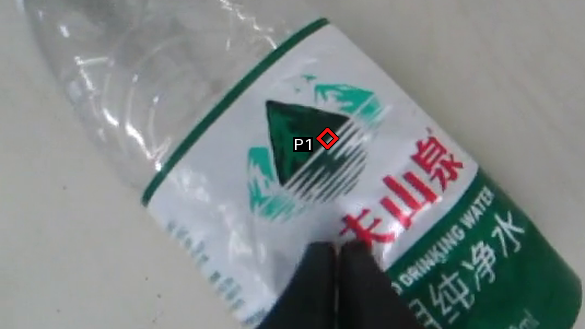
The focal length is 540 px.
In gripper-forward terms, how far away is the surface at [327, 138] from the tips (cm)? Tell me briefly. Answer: 1.7cm along the approach axis.
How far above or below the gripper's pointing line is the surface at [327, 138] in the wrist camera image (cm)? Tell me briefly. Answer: 2.7cm up relative to the gripper axis.
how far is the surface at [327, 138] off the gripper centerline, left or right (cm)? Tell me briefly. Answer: Roughly 0.4cm left for the surface at [327, 138].
